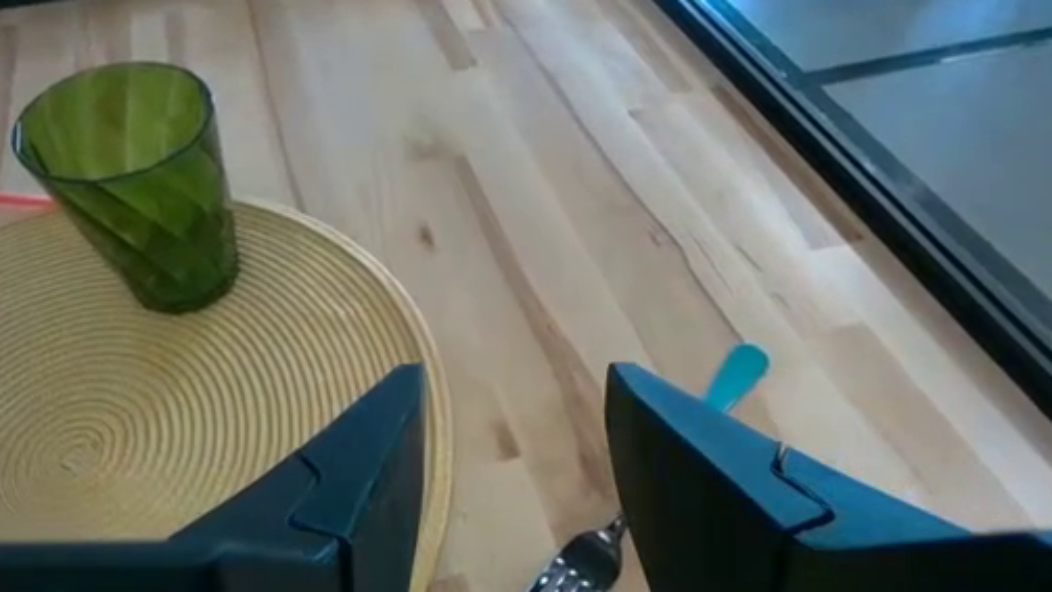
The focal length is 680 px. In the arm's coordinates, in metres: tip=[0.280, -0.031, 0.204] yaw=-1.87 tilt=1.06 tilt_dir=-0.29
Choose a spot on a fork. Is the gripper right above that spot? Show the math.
Fork: at (572, 580)
Going straight down, the gripper lands: below the image
Gap right in the image ≈ 0.030 m
Gap up in the image ≈ 0.038 m
Image right, in the arm's axes = (cos(yaw), sin(yaw)) = (cos(-1.87), sin(-1.87)) = (-0.295, -0.956)
Image up, in the arm's axes = (-sin(yaw), cos(yaw)) = (0.956, -0.295)
Move = gap right · image right + gap up · image up = 0.030 · (-0.295, -0.956) + 0.038 · (0.956, -0.295) = (0.027, -0.040) m
Target = tip + move = (0.280, -0.031) + (0.027, -0.040) = (0.307, -0.071) m
Length of the move = √(0.027² + (-0.040)²) = 0.048 m
Lined up (within 0.02 m)? 0.048 ≥ 0.02, so no
